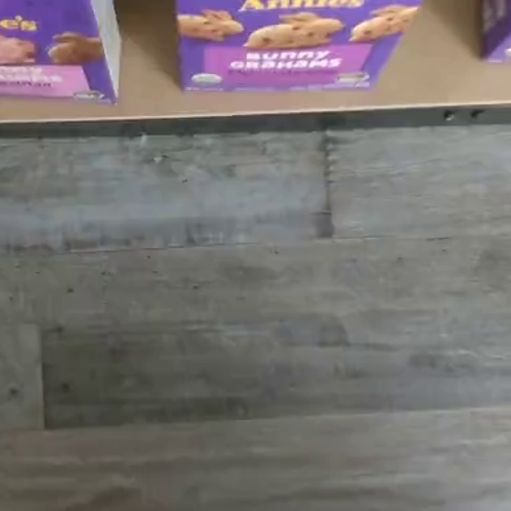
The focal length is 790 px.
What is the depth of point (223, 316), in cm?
64.2
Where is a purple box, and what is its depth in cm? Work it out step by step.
Pixel: (240, 45)
Edges: (181, 45), (395, 45)
Span in pixels = 395 - 181 = 214 px
Physical span ≈ 13.4 cm
Depth = focal length · physical span / span in pixels = 790 · 13.4 / 214 = 49.5 cm
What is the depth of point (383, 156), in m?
0.649
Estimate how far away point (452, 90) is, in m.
0.580
